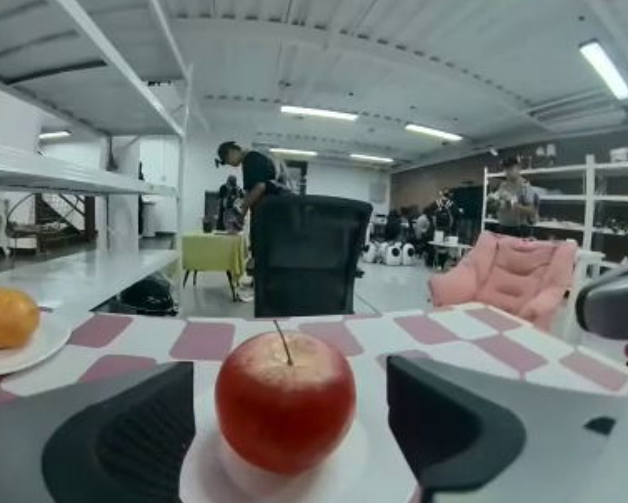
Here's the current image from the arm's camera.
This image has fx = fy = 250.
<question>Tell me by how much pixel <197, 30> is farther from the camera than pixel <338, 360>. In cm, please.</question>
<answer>172</answer>
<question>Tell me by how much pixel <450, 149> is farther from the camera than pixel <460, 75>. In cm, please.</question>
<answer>232</answer>
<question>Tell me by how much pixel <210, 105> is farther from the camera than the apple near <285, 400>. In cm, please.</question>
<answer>365</answer>
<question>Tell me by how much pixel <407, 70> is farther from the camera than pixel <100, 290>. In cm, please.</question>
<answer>213</answer>
